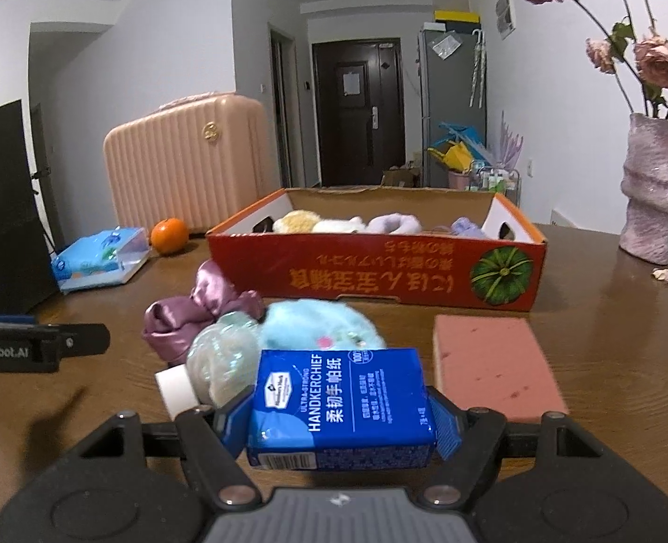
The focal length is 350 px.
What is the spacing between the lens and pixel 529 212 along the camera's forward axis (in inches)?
64.27

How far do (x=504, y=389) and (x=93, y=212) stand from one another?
416.0cm

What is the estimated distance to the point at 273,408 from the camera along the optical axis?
4.53 inches

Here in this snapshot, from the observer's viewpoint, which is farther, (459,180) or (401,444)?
(459,180)

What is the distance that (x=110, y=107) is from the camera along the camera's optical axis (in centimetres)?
263.5

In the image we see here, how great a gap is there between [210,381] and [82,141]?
4.012 metres

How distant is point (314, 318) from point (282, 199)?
343mm

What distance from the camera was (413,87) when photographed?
4089mm

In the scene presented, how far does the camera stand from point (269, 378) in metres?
0.128

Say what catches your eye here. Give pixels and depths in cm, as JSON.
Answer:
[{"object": "cardboard box", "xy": [377, 272], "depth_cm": 31.2}, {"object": "blue handkerchief pack", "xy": [340, 407], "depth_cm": 11.6}]

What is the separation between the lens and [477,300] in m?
0.301

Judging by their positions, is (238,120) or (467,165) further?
(467,165)

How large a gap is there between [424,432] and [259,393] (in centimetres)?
6.1

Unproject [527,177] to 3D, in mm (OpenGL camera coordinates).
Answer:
(1041, 539, -1651)

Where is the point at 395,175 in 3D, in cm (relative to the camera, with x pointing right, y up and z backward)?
(74.3, 118.0, -412.4)

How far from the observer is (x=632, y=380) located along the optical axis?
191 mm

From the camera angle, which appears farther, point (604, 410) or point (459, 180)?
point (459, 180)

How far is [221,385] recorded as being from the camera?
7.45 inches
